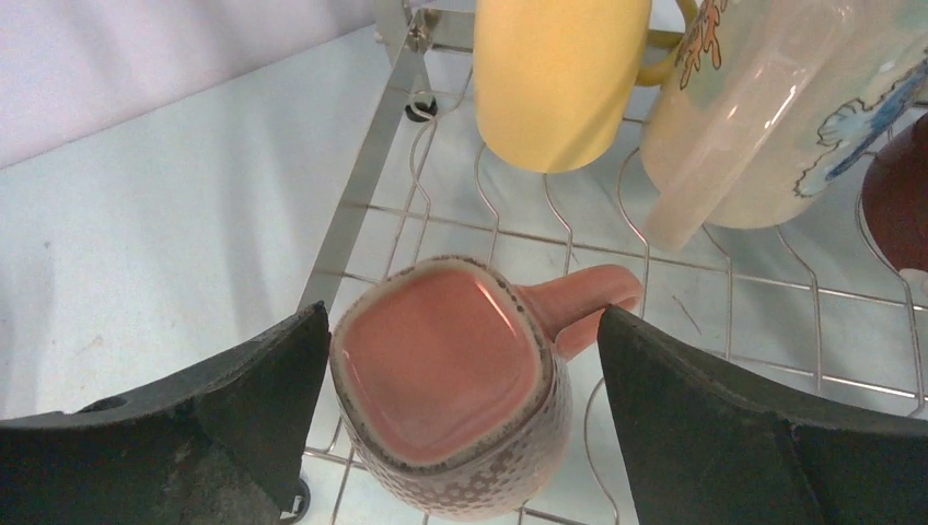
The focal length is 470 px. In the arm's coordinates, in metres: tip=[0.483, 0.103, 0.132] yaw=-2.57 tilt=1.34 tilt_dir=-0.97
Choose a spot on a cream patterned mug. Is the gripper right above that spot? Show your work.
Cream patterned mug: pixel (766, 120)
Where the gripper would land: (463, 316)
Error right in the image ≈ 0.101 m
Error up in the image ≈ 0.057 m
Image right, in the arm's axes = (cos(yaw), sin(yaw)) = (cos(-2.57), sin(-2.57)) = (-0.841, -0.541)
Image up, in the arm's axes = (-sin(yaw), cos(yaw)) = (0.541, -0.841)
Move = error right * image right + error up * image up = 0.101 * (-0.841, -0.541) + 0.057 * (0.541, -0.841) = (-0.054, -0.103) m
New position = tip + move = (0.483, 0.103) + (-0.054, -0.103) = (0.429, 0.000) m
Distance to move = sqrt((-0.054)^2 + (-0.103)^2) = 0.116 m
Lined up (within 0.02 m)? 0.116 >= 0.02, so no
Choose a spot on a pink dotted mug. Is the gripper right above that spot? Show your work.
Pink dotted mug: pixel (454, 383)
Where the gripper would land: (463, 316)
Error right in the image ≈ -0.001 m
Error up in the image ≈ -0.024 m
Image right, in the arm's axes = (cos(yaw), sin(yaw)) = (cos(-2.57), sin(-2.57)) = (-0.841, -0.541)
Image up, in the arm's axes = (-sin(yaw), cos(yaw)) = (0.541, -0.841)
Move = error right * image right + error up * image up = -0.001 * (-0.841, -0.541) + (-0.024) * (0.541, -0.841) = (-0.012, 0.021) m
New position = tip + move = (0.483, 0.103) + (-0.012, 0.021) = (0.471, 0.124) m
Distance to move = sqrt((-0.012)^2 + 0.021^2) = 0.024 m
Lined up (within 0.02 m)? 0.024 >= 0.02, so no
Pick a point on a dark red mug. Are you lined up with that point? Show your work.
Dark red mug: pixel (897, 208)
Where the gripper would land: (463, 316)
Error right in the image ≈ 0.189 m
Error up in the image ≈ 0.063 m
Image right, in the arm's axes = (cos(yaw), sin(yaw)) = (cos(-2.57), sin(-2.57)) = (-0.841, -0.541)
Image up, in the arm's axes = (-sin(yaw), cos(yaw)) = (0.541, -0.841)
Move = error right * image right + error up * image up = 0.189 * (-0.841, -0.541) + 0.063 * (0.541, -0.841) = (-0.125, -0.155) m
New position = tip + move = (0.483, 0.103) + (-0.125, -0.155) = (0.358, -0.052) m
Distance to move = sqrt((-0.125)^2 + (-0.155)^2) = 0.199 m
Lined up (within 0.02 m)? 0.199 >= 0.02, so no
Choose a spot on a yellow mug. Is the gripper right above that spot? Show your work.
Yellow mug: pixel (558, 77)
Where the gripper would land: (463, 316)
Error right in the image ≈ 0.039 m
Error up in the image ≈ 0.109 m
Image right, in the arm's axes = (cos(yaw), sin(yaw)) = (cos(-2.57), sin(-2.57)) = (-0.841, -0.541)
Image up, in the arm's axes = (-sin(yaw), cos(yaw)) = (0.541, -0.841)
Move = error right * image right + error up * image up = 0.039 * (-0.841, -0.541) + 0.109 * (0.541, -0.841) = (0.026, -0.113) m
New position = tip + move = (0.483, 0.103) + (0.026, -0.113) = (0.509, -0.010) m
Distance to move = sqrt(0.026^2 + (-0.113)^2) = 0.116 m
Lined up (within 0.02 m)? 0.116 >= 0.02, so no
